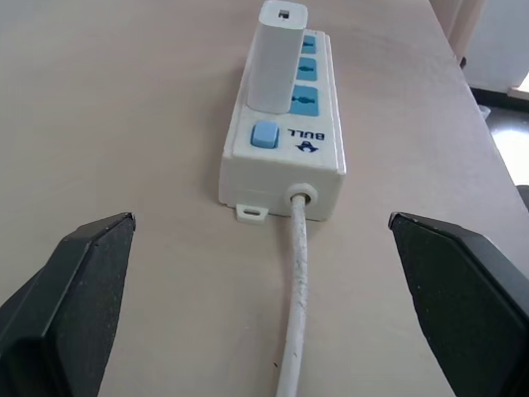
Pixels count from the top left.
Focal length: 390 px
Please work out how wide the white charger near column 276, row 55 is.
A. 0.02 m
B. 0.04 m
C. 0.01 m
A.
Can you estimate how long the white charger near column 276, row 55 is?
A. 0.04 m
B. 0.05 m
B.
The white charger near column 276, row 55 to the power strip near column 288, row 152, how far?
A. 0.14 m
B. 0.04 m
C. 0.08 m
B.
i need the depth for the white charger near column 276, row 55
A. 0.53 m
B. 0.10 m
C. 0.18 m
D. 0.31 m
C.
